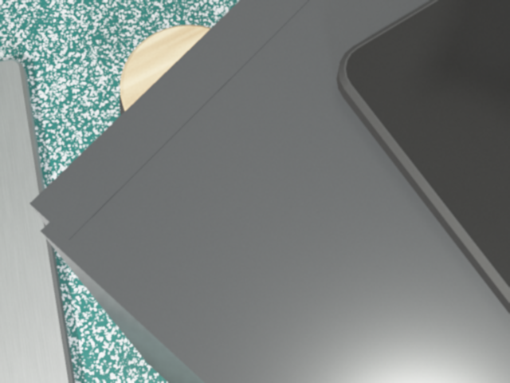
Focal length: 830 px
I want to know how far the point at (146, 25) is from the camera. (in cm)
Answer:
54.1 centimetres.
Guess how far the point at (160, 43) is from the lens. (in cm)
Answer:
41.8 centimetres.
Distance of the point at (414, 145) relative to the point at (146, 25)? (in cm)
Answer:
34.5 centimetres.
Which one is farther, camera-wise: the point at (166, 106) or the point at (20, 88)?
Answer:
The point at (20, 88).
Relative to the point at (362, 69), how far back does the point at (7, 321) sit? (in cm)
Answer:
22.5 centimetres.
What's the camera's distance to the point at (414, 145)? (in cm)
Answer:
22.9 centimetres.
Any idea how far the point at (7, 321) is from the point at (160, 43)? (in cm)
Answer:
17.8 centimetres.
